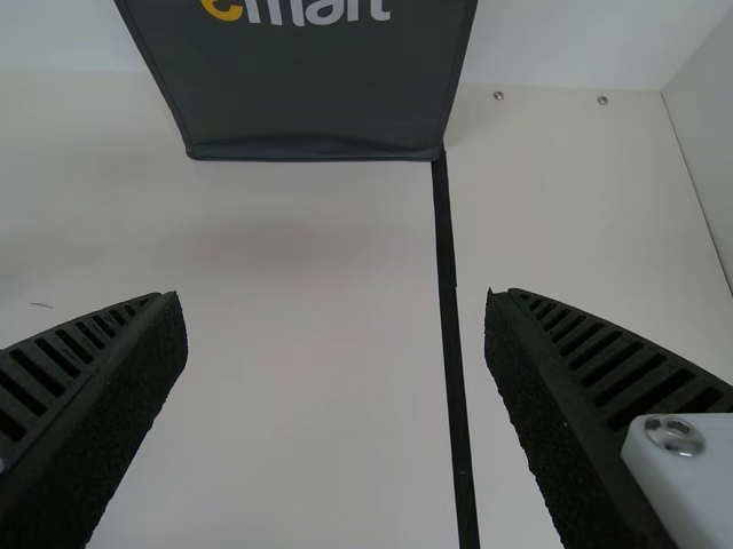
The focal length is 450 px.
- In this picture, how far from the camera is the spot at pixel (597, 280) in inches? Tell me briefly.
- Estimated at 18.9in.
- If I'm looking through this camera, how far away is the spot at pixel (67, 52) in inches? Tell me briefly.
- It's 21.5in away.
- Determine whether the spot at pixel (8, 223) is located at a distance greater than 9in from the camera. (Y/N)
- Y
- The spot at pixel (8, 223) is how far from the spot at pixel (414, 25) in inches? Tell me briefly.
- ~18.3in
